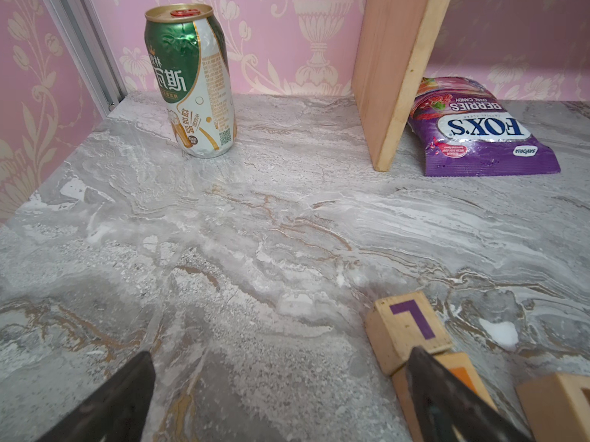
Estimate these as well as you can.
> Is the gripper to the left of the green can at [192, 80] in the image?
no
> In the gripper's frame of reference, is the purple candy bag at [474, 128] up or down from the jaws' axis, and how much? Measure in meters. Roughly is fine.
Move 0.04 m up.
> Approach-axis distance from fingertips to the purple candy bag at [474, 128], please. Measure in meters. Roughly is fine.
0.21 m along the approach axis.
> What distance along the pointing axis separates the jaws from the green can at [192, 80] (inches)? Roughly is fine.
Around 7 in forward.
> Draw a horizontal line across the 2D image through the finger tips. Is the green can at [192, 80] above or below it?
The green can at [192, 80] appears above the finger tips in the 2D image.
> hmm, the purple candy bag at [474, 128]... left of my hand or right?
That's right.
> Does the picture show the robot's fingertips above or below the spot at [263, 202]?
In the picture, the robot's fingertips are below the spot at [263, 202].
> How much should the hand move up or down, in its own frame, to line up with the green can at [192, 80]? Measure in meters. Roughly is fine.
The gripper should go 0.08 m up.
